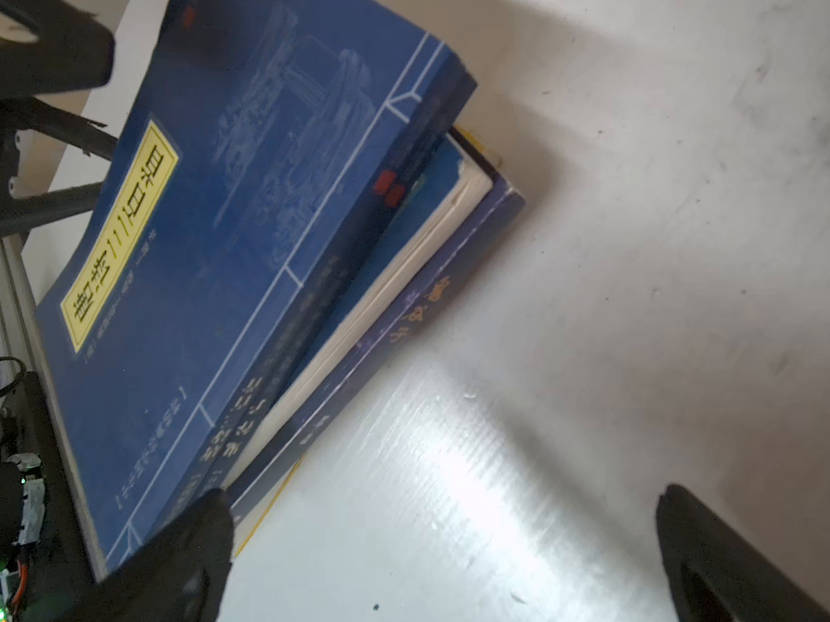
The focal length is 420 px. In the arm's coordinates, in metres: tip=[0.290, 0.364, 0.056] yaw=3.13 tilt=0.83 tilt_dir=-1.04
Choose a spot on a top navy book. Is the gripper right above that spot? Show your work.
Top navy book: at (302, 97)
Where the gripper would land: (510, 475)
Offset right in the image ≈ -0.043 m
Offset up in the image ≈ 0.108 m
Image right, in the arm's axes = (cos(yaw), sin(yaw)) = (cos(3.13), sin(3.13)) = (-1.000, 0.012)
Image up, in the arm's axes = (-sin(yaw), cos(yaw)) = (-0.012, -1.000)
Move = offset right × image right + offset up × image up = -0.043 × (-1.000, 0.012) + 0.108 × (-0.012, -1.000) = (0.042, -0.109) m
Target = tip + move = (0.290, 0.364) + (0.042, -0.109) = (0.332, 0.255) m
Distance to move = √(0.042² + (-0.109)²) = 0.117 m
Lined up (within 0.02 m)? 0.117 ≥ 0.02, so no
